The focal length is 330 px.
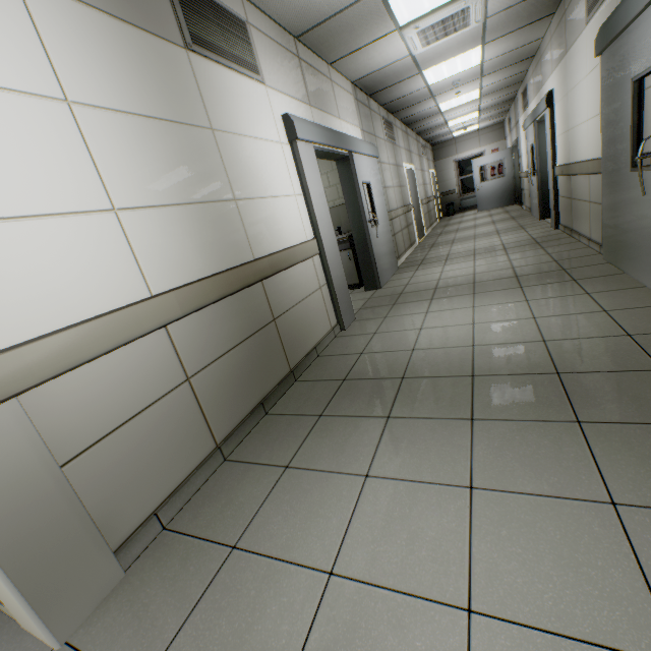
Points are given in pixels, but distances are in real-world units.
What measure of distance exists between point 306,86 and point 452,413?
13.1ft

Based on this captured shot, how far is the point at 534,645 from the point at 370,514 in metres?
0.67

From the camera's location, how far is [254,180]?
2.78m

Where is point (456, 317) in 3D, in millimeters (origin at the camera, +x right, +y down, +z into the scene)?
(1370, -80, 3412)

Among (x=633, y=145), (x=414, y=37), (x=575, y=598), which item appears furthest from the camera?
(x=414, y=37)

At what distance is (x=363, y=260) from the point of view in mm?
5402

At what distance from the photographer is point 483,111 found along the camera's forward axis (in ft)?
35.0

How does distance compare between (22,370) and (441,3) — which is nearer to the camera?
(22,370)

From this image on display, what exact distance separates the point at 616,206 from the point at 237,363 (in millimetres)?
4046

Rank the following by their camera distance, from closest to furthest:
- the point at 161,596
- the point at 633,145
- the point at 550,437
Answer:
1. the point at 161,596
2. the point at 550,437
3. the point at 633,145

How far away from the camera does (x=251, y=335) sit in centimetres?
254

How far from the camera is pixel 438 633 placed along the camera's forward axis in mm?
1018

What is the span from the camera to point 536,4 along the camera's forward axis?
4480 millimetres

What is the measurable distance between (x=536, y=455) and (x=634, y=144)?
3083 mm

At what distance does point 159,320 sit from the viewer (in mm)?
1783

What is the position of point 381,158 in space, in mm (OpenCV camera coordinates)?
(1170, -3468, 6746)

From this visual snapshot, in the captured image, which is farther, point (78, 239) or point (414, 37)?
point (414, 37)

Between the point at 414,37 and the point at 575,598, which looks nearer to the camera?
the point at 575,598

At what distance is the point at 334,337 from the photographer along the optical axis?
12.5ft

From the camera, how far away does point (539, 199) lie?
7637 millimetres

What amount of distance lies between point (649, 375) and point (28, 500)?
3.06m

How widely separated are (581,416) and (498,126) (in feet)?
55.1

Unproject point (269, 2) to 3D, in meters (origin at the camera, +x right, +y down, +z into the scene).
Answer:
(-0.53, -3.00, 3.03)
